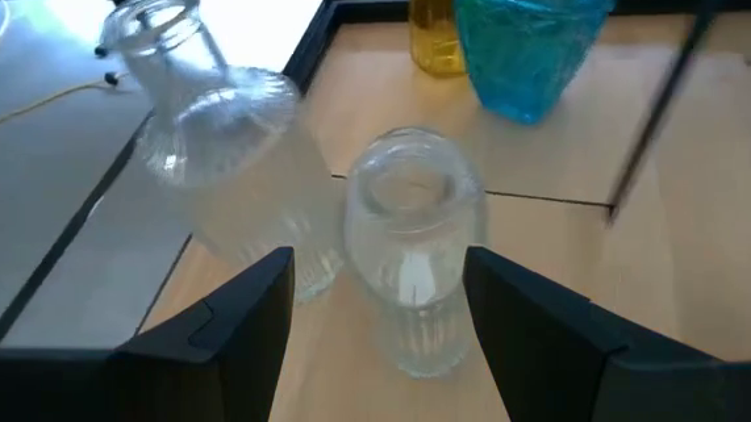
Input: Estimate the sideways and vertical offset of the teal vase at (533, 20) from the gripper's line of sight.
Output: right: 9.1 cm / up: 6.3 cm
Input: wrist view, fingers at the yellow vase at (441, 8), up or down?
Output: up
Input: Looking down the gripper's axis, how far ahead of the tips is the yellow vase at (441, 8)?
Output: ~21.6 cm
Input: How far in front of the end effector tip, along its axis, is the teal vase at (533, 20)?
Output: ~14.3 cm
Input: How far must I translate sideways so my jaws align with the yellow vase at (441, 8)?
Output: right: 5.8 cm
